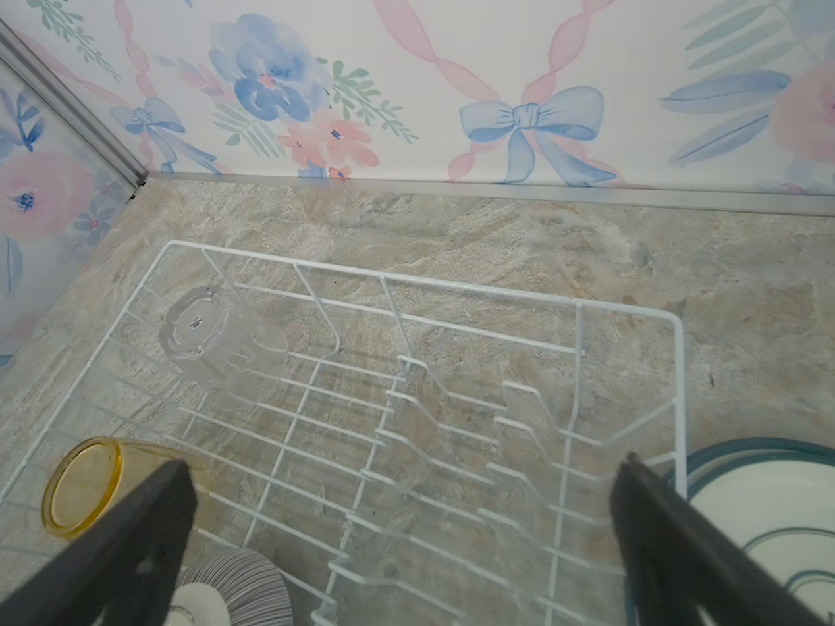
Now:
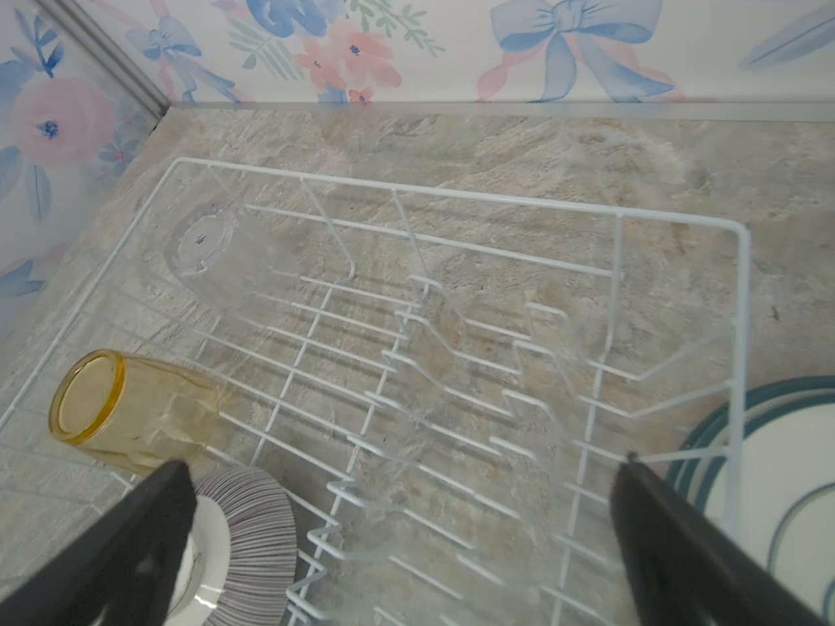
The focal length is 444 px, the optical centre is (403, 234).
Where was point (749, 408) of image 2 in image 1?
[692, 470]
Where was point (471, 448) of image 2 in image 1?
[457, 517]
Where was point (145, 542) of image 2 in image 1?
on the gripper
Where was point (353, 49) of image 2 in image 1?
[334, 133]
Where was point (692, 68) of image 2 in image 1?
[632, 161]
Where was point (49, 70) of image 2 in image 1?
[29, 144]
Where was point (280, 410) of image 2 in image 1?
[272, 488]
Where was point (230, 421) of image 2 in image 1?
[220, 501]
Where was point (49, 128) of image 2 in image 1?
[25, 200]
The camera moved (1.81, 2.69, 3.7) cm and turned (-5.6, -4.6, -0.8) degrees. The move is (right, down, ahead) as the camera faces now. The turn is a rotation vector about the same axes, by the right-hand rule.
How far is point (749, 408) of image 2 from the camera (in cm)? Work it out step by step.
Match in image 1: (692, 470)
Lens distortion: small, but non-square pixels can throw off triangulation
Depth by eye ≈ 24.2 cm
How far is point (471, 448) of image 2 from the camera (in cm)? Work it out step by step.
Match in image 1: (457, 517)
Lens distortion: small, but non-square pixels can throw off triangulation
Depth by eye ≈ 31.5 cm
